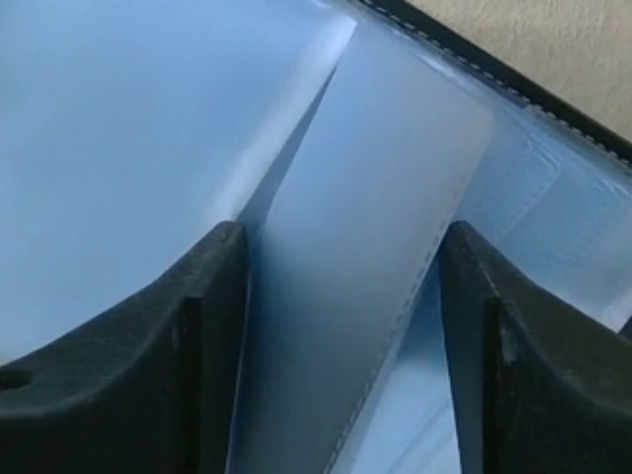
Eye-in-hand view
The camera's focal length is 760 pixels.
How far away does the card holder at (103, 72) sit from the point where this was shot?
roughly 138 millimeters

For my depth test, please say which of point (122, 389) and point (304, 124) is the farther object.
point (304, 124)

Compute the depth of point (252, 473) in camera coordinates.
roughly 136 millimeters

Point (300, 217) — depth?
roughly 139 millimeters

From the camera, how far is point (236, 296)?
roughly 139 millimeters

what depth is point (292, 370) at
roughly 138 millimeters

